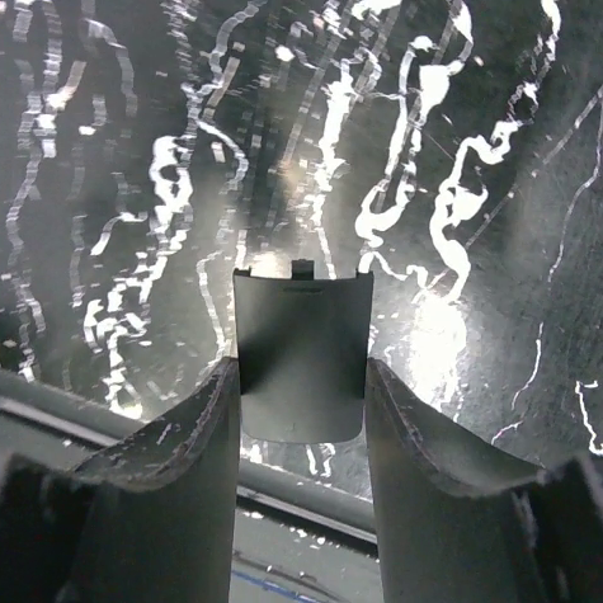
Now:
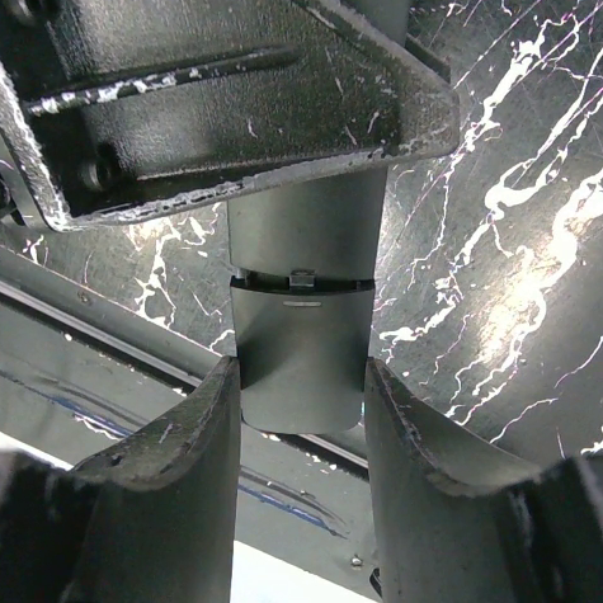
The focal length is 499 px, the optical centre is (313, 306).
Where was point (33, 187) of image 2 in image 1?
out of view
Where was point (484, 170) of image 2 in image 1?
[346, 204]
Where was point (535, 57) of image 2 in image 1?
[350, 94]
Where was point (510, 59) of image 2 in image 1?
[326, 101]
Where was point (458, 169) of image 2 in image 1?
[325, 210]
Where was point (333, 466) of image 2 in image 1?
[320, 539]
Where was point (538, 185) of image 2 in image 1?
[402, 203]
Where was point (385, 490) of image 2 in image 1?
on the gripper
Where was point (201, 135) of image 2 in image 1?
out of view
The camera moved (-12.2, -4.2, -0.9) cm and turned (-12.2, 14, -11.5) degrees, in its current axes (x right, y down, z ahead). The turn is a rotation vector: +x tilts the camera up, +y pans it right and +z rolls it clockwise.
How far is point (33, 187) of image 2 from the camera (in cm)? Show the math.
Match in image 1: out of view, so can't triangulate
Depth ≈ 9.1 cm
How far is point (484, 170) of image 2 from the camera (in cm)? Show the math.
Match in image 1: (346, 204)
Lens distortion: small
With the camera's turn undone = (346, 204) rotated by (12.2, -14, 11.5) degrees = (254, 82)
Disparity in x = 254 − 484 = -230 px
Pixels from centre = 254 − 313 = -59 px
Depth = (focal length × move right − pixels from centre × move ahead) / disparity = (499 × (-12.2) − (-59) × (-0.9)) / (-230) = (-6087.8 − 53.1) / (-230) = -6140.9 / (-230) = 26.7 cm
